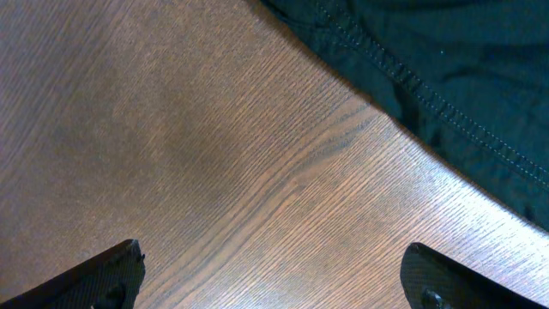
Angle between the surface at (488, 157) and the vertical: 90°
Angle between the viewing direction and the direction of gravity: 13°
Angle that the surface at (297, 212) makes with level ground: 0°
